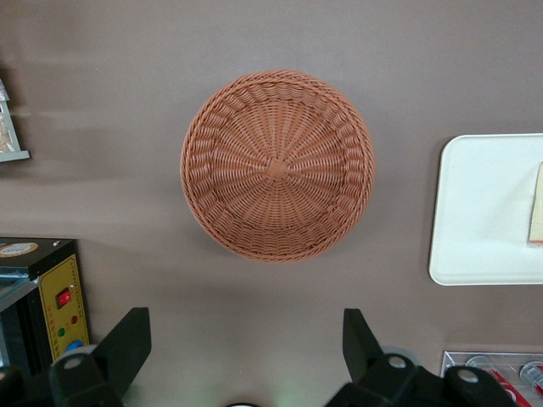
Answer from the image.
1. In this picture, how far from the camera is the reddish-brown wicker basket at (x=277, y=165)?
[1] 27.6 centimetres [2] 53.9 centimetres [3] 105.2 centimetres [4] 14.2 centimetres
2
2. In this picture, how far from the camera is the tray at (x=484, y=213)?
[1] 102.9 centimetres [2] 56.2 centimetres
2
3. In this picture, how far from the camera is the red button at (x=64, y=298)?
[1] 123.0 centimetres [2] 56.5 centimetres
2
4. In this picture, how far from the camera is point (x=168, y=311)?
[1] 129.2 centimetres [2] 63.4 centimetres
2
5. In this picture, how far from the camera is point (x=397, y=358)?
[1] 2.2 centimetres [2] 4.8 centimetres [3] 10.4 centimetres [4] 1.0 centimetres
3
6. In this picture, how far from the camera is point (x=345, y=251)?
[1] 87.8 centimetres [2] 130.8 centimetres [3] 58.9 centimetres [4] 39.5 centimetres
3
